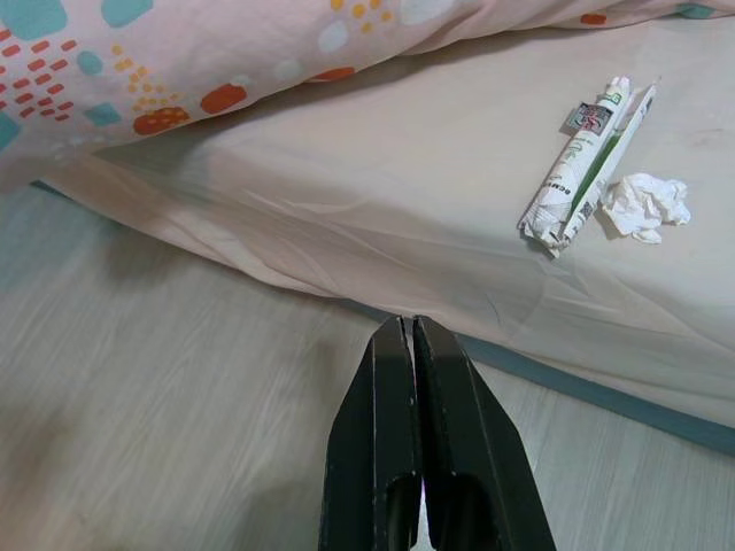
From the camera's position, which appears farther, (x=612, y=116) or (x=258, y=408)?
(x=258, y=408)

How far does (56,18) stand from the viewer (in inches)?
9.91

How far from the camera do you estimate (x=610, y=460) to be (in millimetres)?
643

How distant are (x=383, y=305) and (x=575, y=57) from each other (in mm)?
264

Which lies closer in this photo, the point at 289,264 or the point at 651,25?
the point at 651,25

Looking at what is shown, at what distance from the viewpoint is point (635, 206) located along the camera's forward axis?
28.4cm

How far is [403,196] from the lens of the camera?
321 millimetres

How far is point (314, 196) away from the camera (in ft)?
1.152

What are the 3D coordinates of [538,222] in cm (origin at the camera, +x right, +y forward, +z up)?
(10.6, 29.1, 2.8)

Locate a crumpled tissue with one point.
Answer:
(645,206)

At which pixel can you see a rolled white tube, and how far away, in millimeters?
(586, 161), 297 millimeters

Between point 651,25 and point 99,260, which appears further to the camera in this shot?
point 99,260

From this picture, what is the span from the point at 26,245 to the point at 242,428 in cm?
57.2

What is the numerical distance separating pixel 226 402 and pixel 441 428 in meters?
0.700

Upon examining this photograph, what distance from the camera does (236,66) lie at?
0.945ft

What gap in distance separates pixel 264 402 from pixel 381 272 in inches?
15.47

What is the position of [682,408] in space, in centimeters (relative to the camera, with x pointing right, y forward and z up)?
(25.8, 37.8, -11.8)

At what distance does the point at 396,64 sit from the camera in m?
0.353

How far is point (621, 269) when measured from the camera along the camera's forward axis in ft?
0.931
